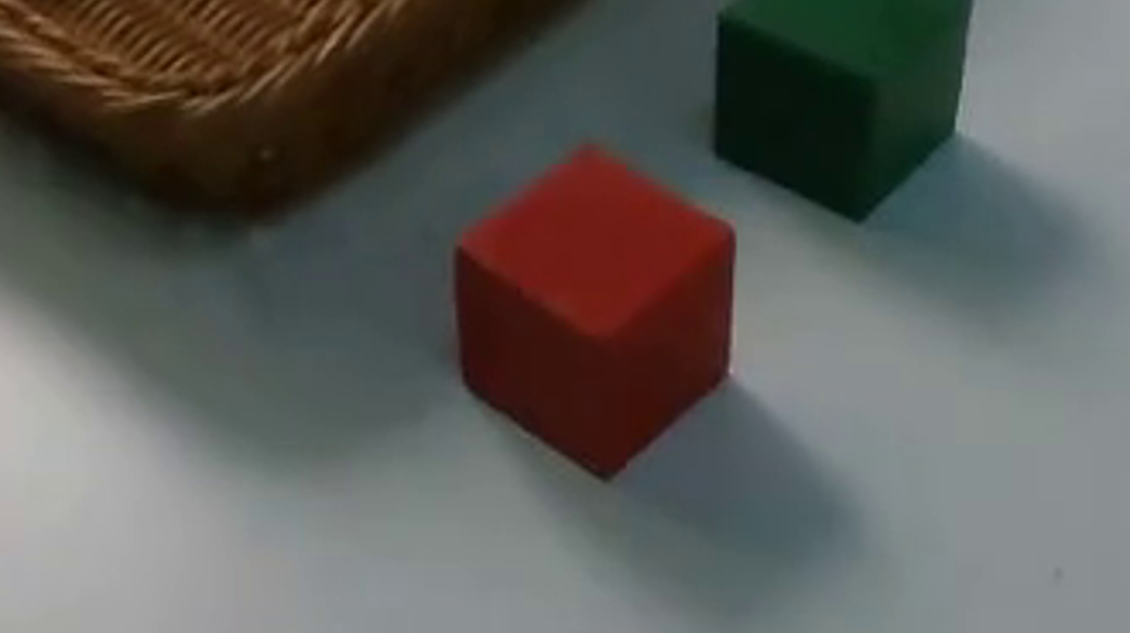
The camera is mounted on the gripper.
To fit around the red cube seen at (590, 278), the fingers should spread 7.5 cm.
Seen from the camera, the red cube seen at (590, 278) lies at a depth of 49.2 cm.
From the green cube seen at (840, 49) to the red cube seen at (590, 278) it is 10.9 cm.
